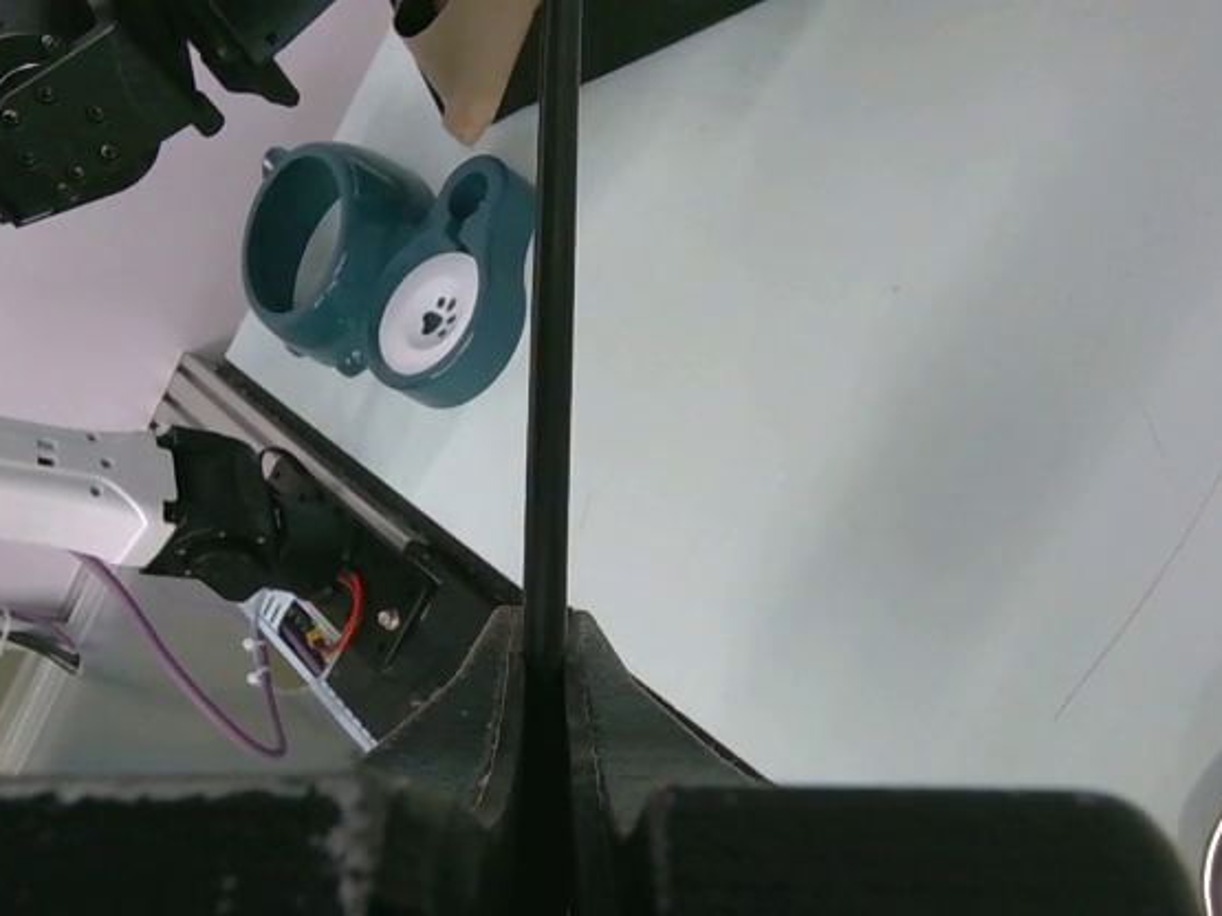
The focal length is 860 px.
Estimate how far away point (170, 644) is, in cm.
71.0
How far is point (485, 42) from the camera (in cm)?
56.5
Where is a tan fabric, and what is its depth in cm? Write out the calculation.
Pixel: (467, 49)
Endpoints: (411, 37), (510, 75)
Size in the image = sqrt((510 - 411)^2 + (75 - 37)^2) = 106 px
True size ≈ 7.3 cm
Distance = focal length * true size / size in the image = 860 * 7.3 / 106 = 59.2 cm
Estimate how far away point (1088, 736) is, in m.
0.335
